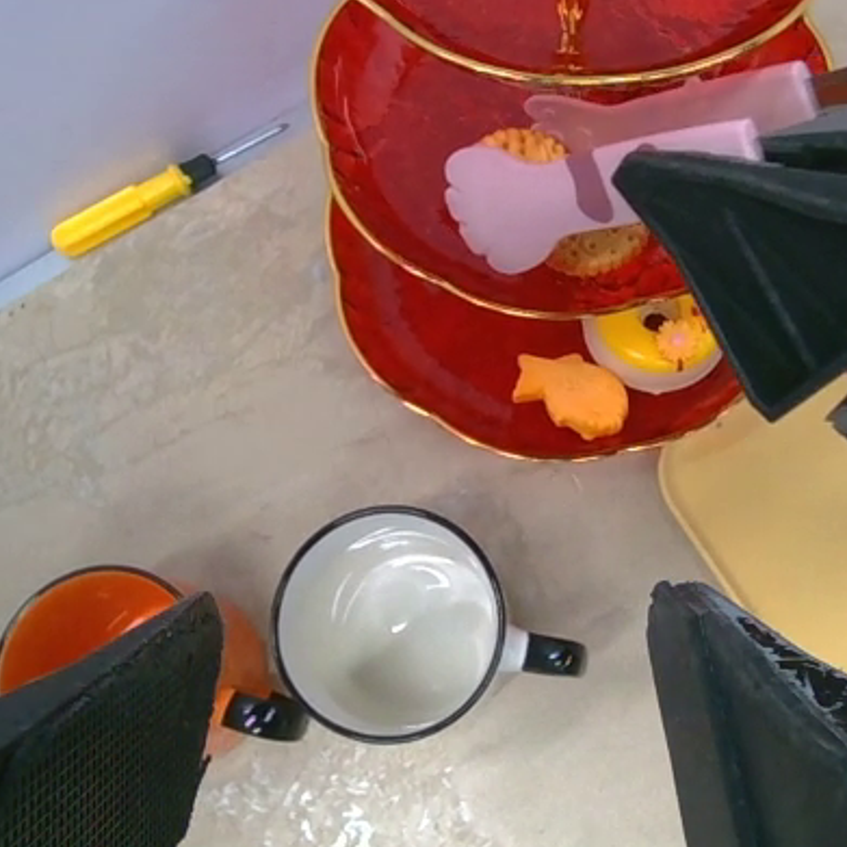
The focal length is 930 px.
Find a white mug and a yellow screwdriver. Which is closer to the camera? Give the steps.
White mug: pixel (399, 642), depth ≈ 44.1 cm
Yellow screwdriver: pixel (98, 222), depth ≈ 51.0 cm
Depths: 44.1 < 51.0
Answer: white mug
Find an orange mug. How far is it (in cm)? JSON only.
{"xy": [98, 601], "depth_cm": 38.2}
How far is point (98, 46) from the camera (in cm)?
44.0
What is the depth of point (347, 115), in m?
0.356
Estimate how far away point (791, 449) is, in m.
0.448
